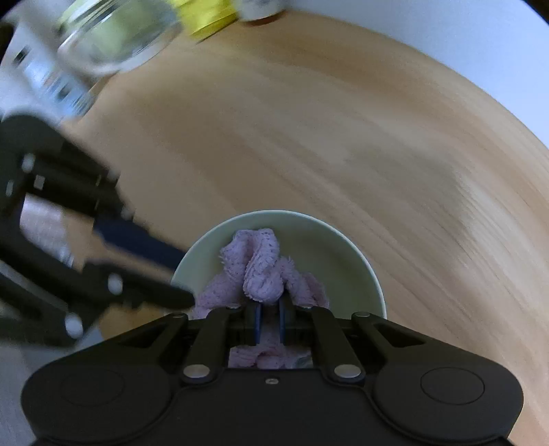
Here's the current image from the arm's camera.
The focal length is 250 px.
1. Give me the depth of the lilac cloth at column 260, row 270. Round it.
12 cm
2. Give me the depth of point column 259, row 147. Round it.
23 cm
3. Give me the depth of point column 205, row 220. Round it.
23 cm
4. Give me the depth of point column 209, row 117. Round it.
26 cm
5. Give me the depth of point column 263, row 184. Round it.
22 cm
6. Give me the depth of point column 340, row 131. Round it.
21 cm
